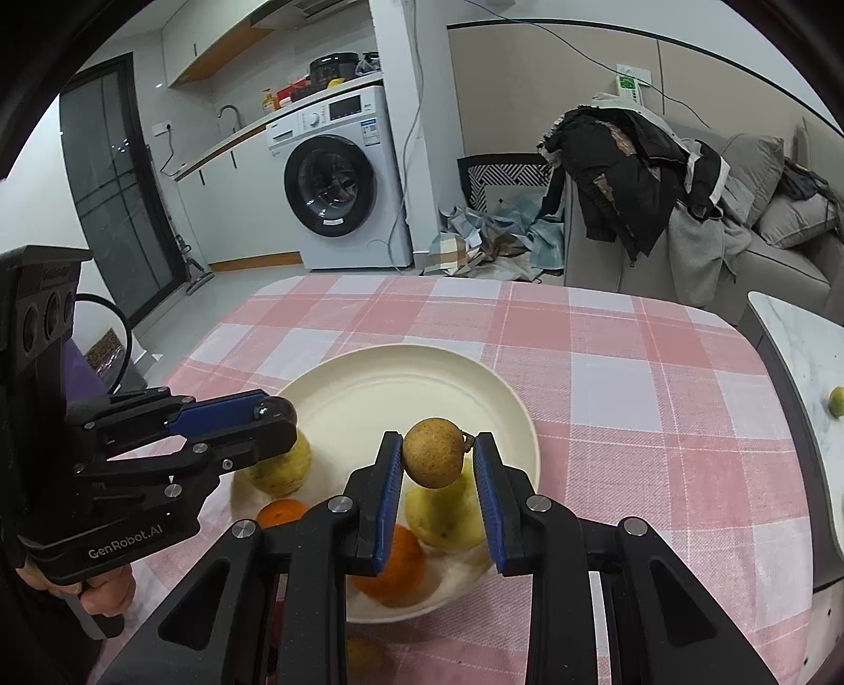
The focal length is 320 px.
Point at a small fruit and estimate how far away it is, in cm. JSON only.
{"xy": [435, 446], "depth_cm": 10.6}
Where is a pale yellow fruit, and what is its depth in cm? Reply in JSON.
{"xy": [277, 477], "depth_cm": 16.1}
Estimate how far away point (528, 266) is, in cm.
120.2
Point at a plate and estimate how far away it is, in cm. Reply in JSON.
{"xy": [362, 393], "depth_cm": 24.0}
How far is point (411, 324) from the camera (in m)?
0.311
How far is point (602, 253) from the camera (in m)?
0.812
